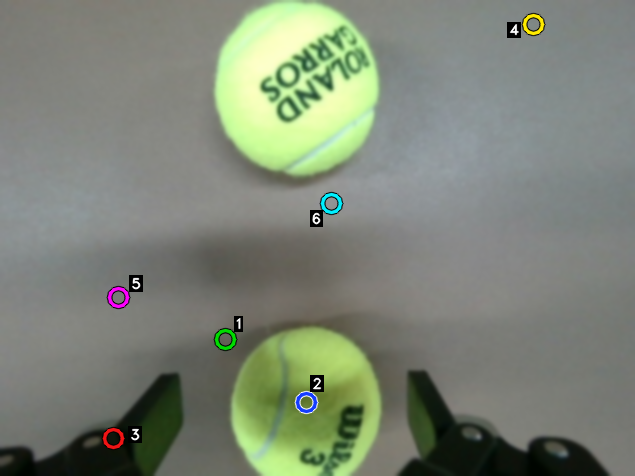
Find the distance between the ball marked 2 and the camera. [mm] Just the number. 146
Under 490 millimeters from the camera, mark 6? yes
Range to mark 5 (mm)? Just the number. 205
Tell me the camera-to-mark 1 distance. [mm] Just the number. 205
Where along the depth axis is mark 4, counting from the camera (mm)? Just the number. 186
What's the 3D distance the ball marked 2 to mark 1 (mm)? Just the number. 74
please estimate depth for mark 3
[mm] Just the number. 105
